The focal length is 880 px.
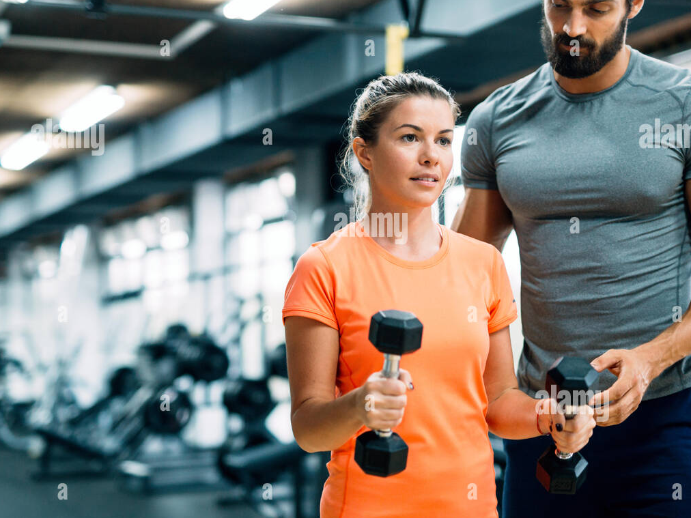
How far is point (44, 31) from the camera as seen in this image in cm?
634

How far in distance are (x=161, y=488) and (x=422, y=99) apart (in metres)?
5.91

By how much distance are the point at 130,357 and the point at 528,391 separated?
9.25 metres

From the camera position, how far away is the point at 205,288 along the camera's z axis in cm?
1054

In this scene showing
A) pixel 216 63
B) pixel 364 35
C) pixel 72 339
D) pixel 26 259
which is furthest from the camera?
pixel 26 259

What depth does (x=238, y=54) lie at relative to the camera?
6911 millimetres

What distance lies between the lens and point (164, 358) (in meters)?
7.10

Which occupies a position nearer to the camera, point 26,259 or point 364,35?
point 364,35

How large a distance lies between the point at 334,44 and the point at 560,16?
192 inches

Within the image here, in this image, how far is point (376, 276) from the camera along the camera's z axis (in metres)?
1.26

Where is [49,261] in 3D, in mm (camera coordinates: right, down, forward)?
(-5483, 50, 16570)

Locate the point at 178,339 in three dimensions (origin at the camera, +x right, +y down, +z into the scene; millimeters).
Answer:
(-1402, 677, 7482)

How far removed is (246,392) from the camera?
560 cm

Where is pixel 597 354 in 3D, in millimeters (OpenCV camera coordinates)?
(438, 166, 1526)

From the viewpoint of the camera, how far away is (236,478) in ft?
15.9

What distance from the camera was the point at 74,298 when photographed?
43.5 feet

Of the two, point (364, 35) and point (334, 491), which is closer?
point (334, 491)

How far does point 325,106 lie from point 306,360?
18.2ft

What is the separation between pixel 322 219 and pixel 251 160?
5601 millimetres

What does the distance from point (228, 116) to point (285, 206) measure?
5.22 ft

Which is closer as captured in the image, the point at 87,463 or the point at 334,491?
the point at 334,491

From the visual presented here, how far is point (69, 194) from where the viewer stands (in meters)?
11.4

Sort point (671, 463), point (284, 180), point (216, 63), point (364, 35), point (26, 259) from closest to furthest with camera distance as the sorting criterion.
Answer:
point (671, 463) → point (364, 35) → point (216, 63) → point (284, 180) → point (26, 259)
